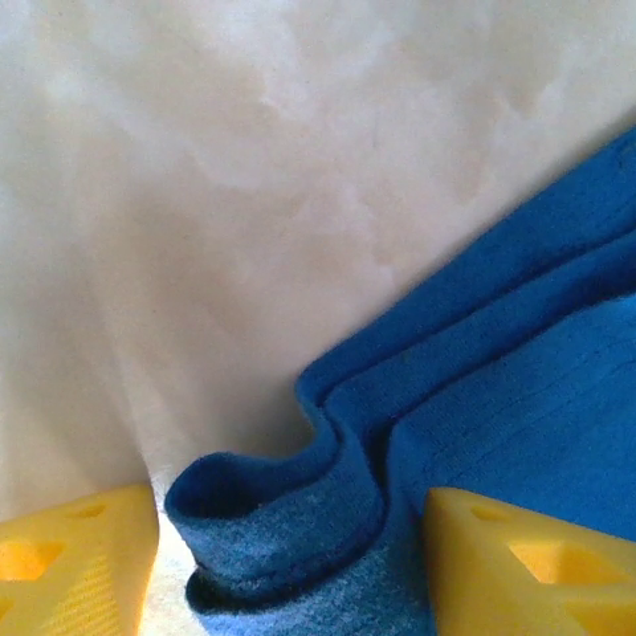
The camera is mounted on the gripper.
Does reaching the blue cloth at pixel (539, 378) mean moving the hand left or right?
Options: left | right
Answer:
right
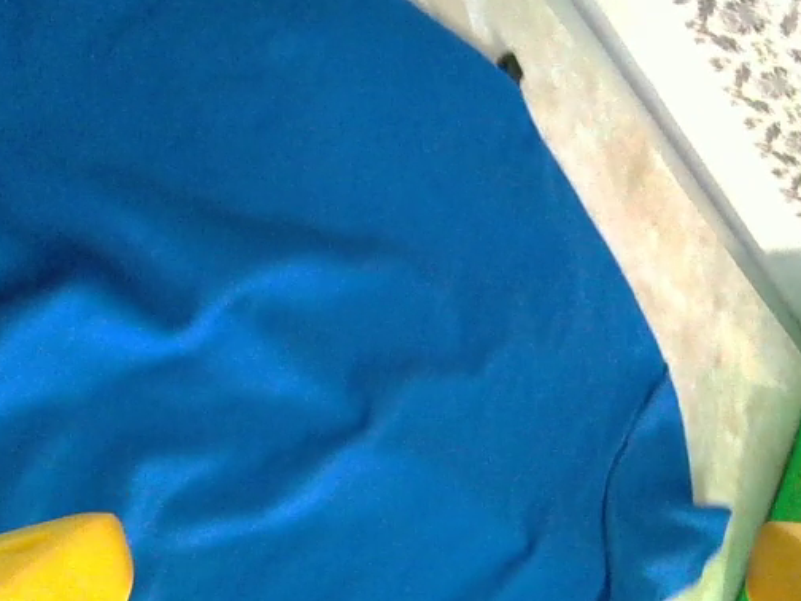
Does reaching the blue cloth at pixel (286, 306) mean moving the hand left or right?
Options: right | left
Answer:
left
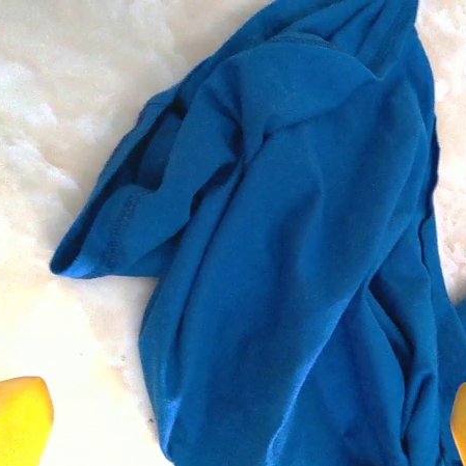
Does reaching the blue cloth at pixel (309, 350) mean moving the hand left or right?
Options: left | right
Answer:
right
